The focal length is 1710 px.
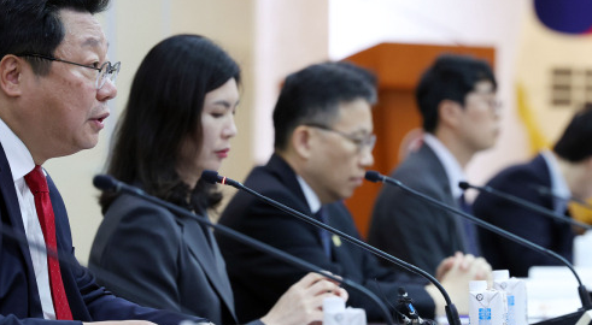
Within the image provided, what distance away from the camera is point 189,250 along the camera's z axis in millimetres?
4173

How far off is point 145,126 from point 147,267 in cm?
47

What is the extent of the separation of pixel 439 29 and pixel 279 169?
640 centimetres

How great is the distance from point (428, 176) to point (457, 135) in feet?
1.82

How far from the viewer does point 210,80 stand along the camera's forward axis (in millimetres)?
4377

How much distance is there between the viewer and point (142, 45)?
6.48 meters

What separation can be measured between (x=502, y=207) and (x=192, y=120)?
10.8 ft

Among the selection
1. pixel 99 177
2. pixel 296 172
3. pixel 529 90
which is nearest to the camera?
pixel 99 177

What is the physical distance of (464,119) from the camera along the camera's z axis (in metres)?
6.95

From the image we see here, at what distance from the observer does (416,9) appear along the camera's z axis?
1130 centimetres

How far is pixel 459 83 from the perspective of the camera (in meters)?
7.08

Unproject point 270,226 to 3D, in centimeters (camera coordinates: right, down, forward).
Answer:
(-7, 18, 479)

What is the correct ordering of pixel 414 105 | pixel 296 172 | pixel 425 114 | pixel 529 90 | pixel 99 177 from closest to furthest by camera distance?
pixel 99 177, pixel 296 172, pixel 425 114, pixel 414 105, pixel 529 90

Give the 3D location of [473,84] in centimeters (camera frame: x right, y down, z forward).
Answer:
(73, -32, 706)

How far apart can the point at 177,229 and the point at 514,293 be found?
872mm

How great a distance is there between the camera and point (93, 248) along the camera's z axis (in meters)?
4.10

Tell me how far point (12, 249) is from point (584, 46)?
8.20 metres

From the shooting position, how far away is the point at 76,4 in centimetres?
338

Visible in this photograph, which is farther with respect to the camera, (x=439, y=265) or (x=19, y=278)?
(x=439, y=265)

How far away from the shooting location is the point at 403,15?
1116 centimetres

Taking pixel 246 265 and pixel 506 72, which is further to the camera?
pixel 506 72

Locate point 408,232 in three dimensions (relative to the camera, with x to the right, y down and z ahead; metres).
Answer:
(0.40, 0.25, 6.11)

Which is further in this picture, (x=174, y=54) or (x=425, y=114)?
(x=425, y=114)
